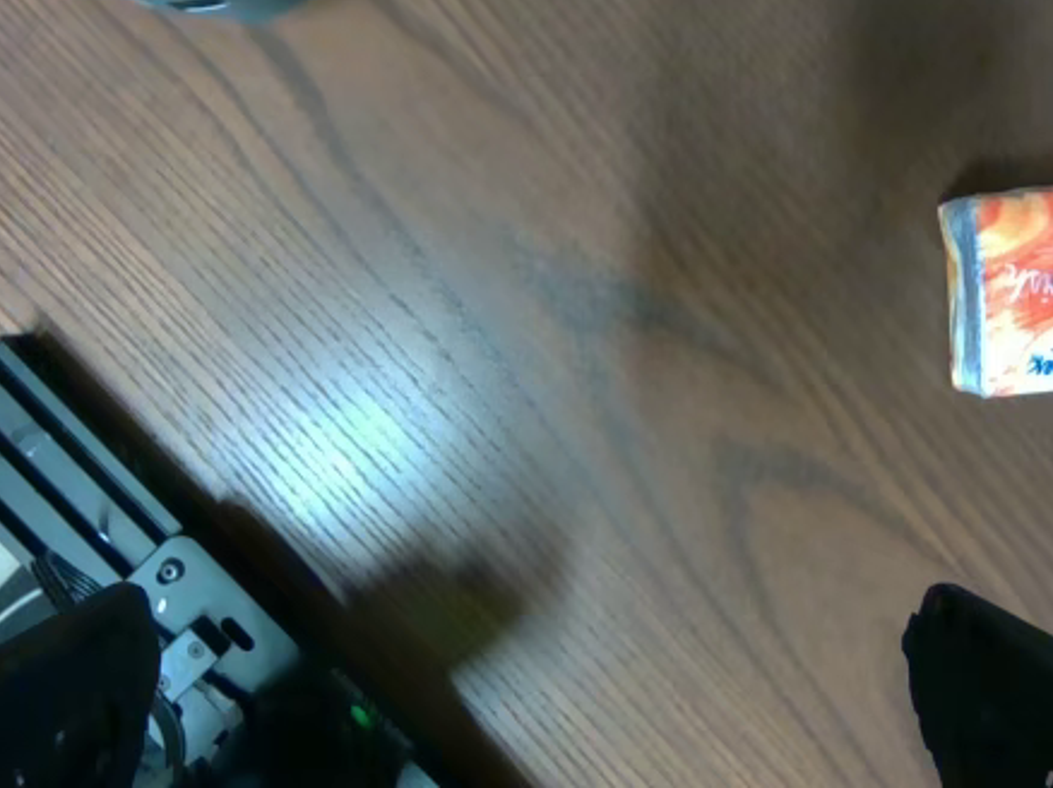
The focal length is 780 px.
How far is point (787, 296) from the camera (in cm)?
30.7
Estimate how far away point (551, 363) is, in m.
0.314
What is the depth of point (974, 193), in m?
0.300
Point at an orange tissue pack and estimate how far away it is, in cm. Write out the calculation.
Pixel: (1030, 236)
Endpoints: (1024, 192), (1042, 390)
Size in pixels = √((1042 - 1024)² + (390 - 192)²) = 199 px
Real size ≈ 7.1 cm
Distance = focal length × real size / size in pixels = 780 × 7.1 / 199 = 27.8 cm
